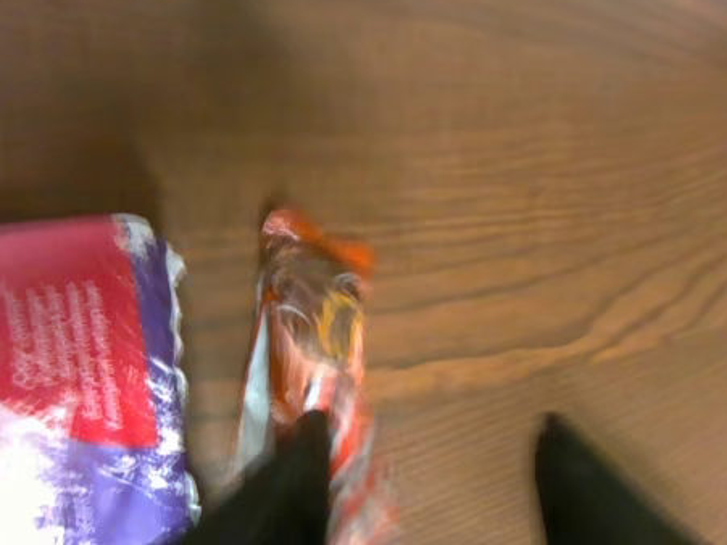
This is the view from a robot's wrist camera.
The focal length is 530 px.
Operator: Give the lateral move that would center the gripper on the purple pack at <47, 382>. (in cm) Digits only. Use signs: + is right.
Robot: -9.1
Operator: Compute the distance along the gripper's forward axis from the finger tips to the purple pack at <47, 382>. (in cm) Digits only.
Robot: 2.8
